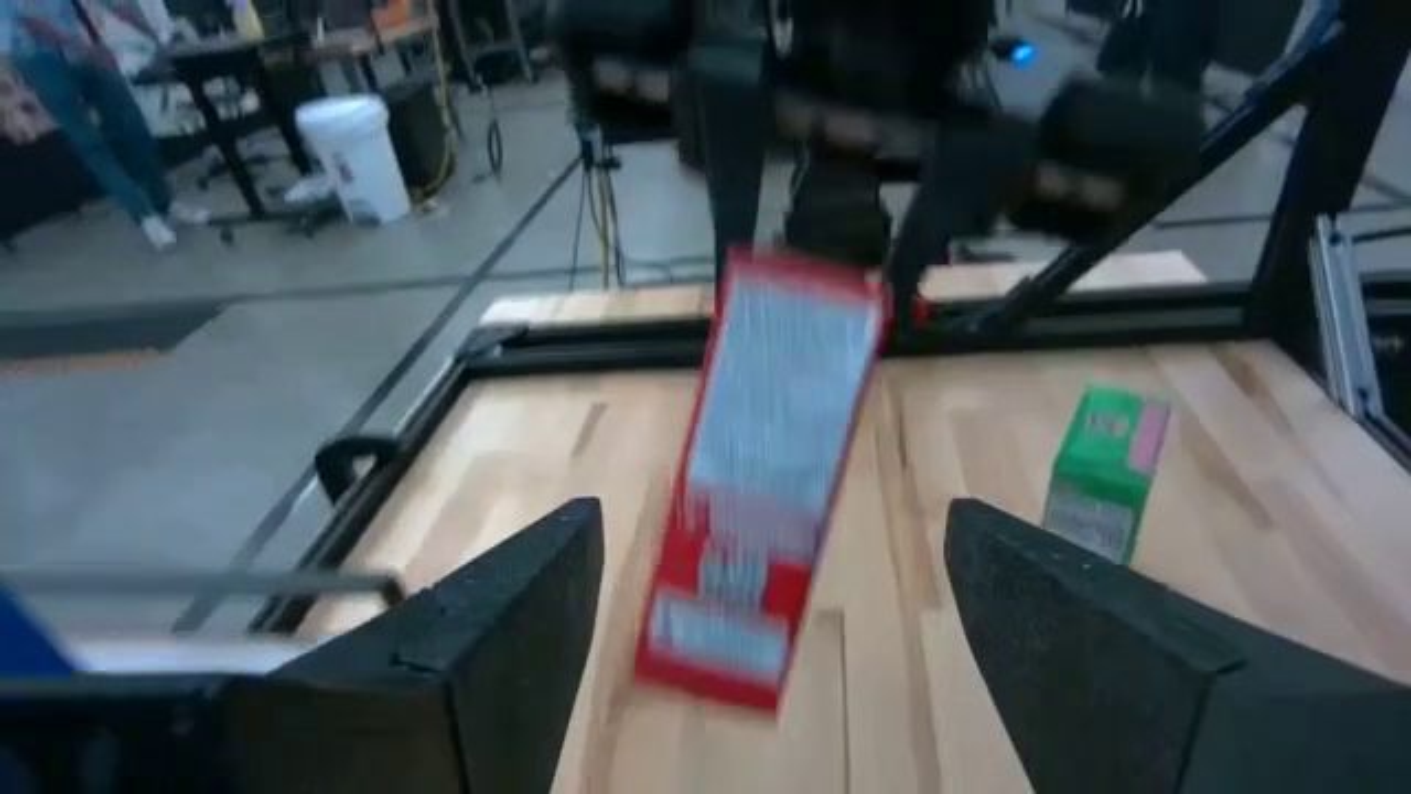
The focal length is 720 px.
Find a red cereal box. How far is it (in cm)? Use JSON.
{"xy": [790, 353], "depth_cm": 17.5}
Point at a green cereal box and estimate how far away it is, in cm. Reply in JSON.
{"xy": [1105, 464], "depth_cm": 32.6}
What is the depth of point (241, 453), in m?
2.238
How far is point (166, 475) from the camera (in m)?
2.185
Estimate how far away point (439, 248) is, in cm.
351.9
